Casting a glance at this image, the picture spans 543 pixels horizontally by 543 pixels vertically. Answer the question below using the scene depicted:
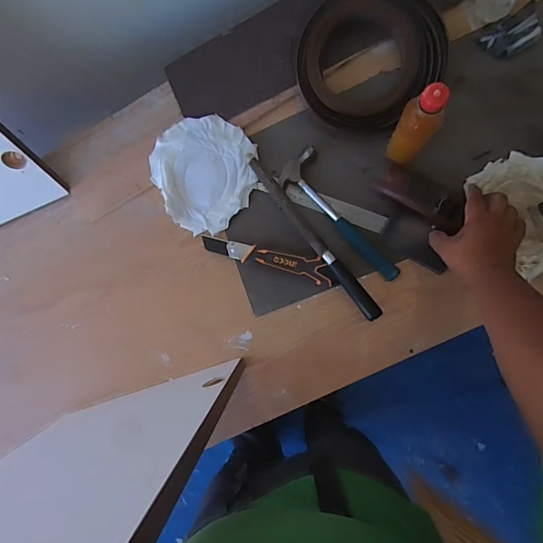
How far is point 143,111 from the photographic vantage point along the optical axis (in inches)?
27.44

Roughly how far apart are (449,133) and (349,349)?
1.233ft

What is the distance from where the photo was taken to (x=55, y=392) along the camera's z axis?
2.182 ft

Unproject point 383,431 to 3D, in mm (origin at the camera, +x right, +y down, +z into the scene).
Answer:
(336, 487, 1151)

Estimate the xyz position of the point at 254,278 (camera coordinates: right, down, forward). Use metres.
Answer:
(-0.029, 0.013, 0.643)

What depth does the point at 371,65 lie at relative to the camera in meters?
0.657

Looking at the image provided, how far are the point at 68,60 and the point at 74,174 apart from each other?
0.214 m

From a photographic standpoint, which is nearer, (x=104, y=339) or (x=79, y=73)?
(x=104, y=339)

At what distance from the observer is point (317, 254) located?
2.029 feet

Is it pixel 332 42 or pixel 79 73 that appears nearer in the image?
pixel 332 42

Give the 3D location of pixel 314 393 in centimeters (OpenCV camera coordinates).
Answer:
(7.0, 20.3, 63.0)

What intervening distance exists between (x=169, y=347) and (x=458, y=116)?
603 millimetres

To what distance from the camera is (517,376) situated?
391mm

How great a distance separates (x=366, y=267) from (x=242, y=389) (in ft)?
0.936

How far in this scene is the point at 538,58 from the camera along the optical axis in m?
0.637

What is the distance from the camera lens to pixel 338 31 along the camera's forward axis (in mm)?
633

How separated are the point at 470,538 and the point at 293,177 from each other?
29.88 inches

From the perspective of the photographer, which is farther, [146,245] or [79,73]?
[79,73]

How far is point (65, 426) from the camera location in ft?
1.993

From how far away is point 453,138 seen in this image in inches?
25.36

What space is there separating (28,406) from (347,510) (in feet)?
1.873
